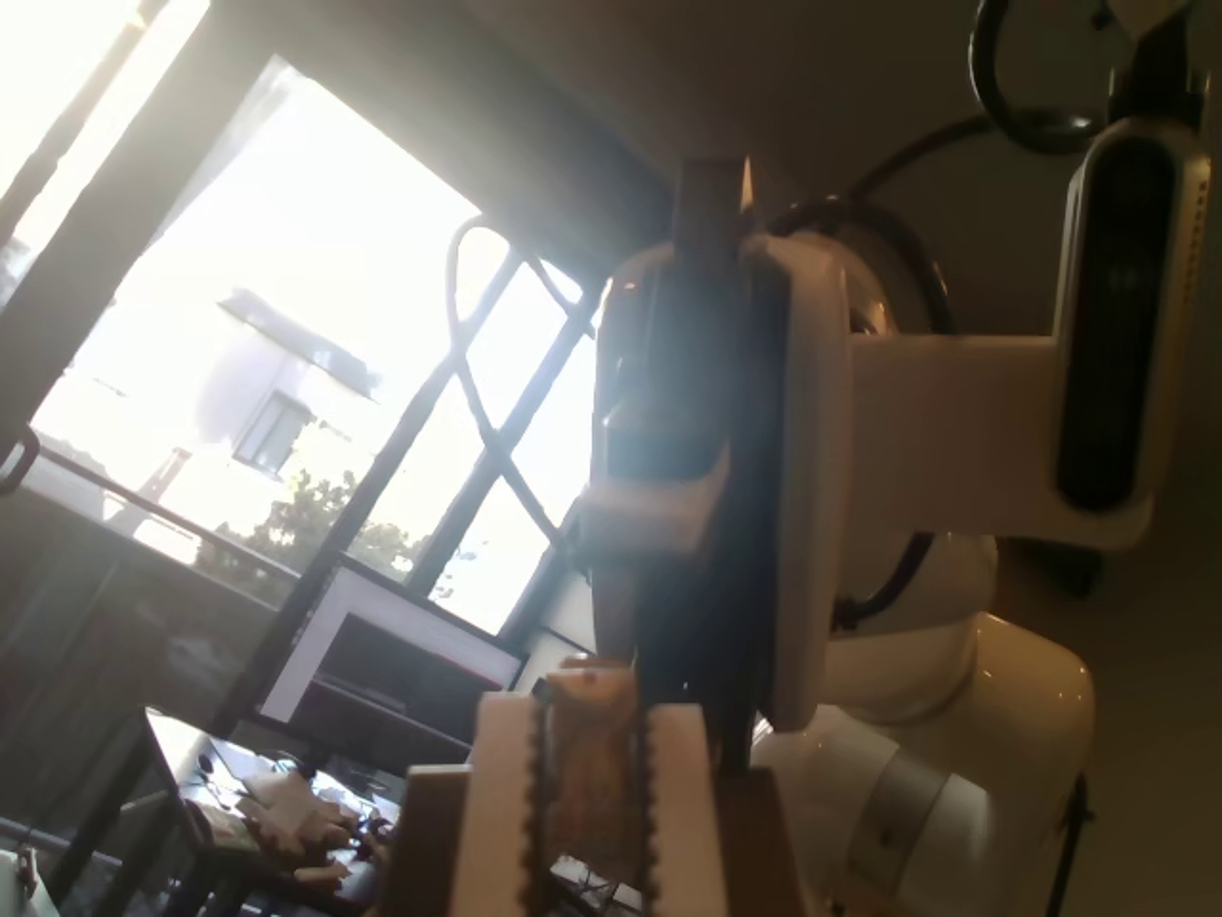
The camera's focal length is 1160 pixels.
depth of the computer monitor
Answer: 2.194 m
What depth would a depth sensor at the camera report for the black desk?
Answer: 1.963 m
